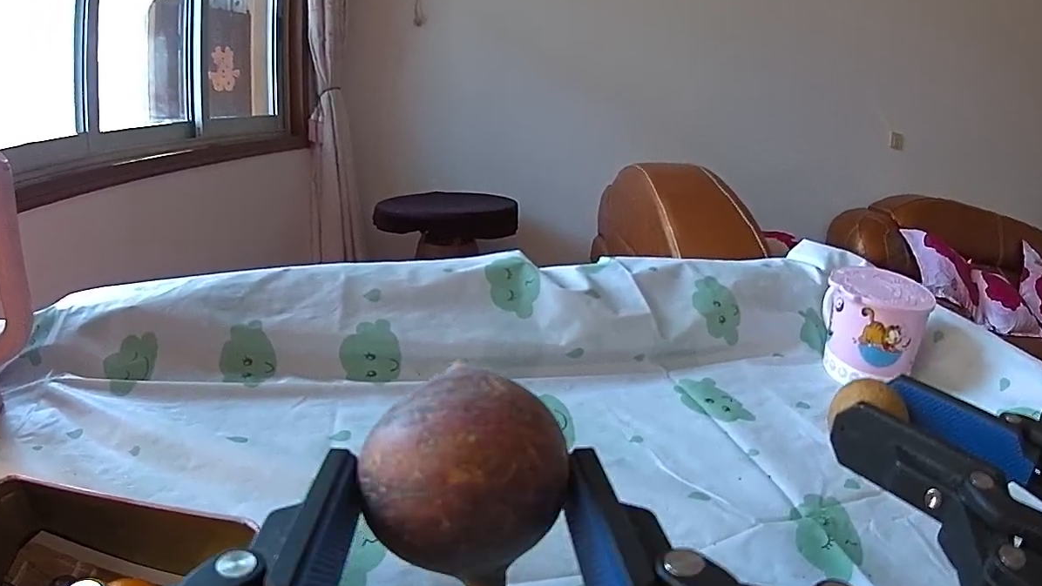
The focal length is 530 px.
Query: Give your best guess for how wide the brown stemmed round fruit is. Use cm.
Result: 4.1 cm
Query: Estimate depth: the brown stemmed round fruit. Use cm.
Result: Close to 9.4 cm.
